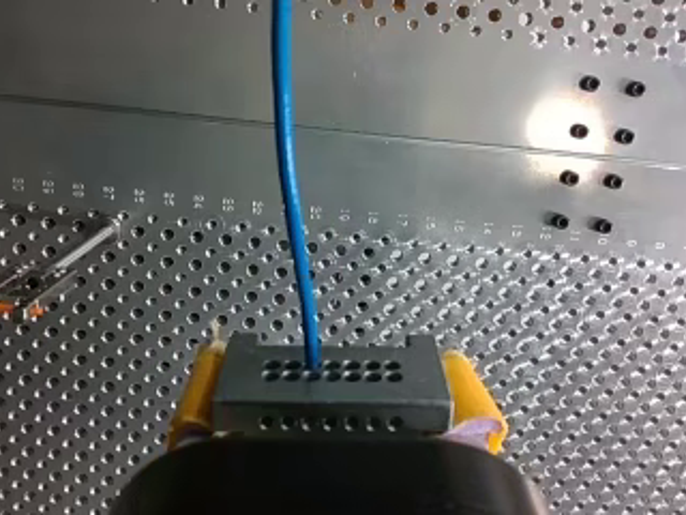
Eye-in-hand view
Between the spot at (597, 400) and the spot at (157, 69), the lens is nearest to the spot at (157, 69).
The depth of the spot at (584, 202) is 44.7 centimeters.
The image puts the spot at (67, 106) at a depth of 41.9 centimeters.
